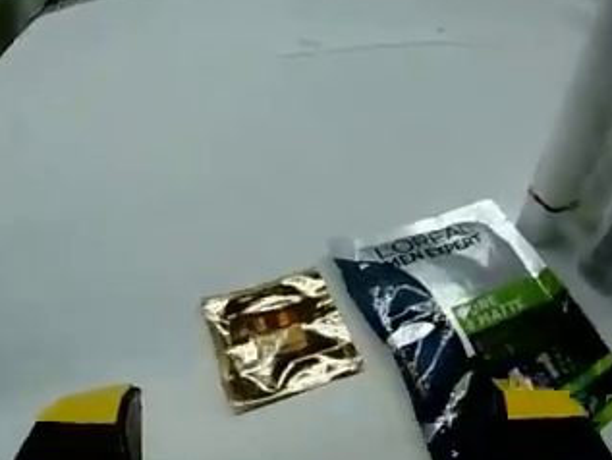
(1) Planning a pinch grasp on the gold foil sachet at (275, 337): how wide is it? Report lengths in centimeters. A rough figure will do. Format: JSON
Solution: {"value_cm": 6}
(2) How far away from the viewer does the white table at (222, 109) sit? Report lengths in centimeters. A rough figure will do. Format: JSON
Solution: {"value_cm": 34}
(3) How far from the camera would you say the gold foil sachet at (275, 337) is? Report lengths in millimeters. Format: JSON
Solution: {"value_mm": 188}
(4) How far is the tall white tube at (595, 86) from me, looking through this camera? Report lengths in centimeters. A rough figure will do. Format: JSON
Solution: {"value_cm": 15}
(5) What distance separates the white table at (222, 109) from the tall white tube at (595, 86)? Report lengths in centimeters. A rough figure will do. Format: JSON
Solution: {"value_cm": 29}
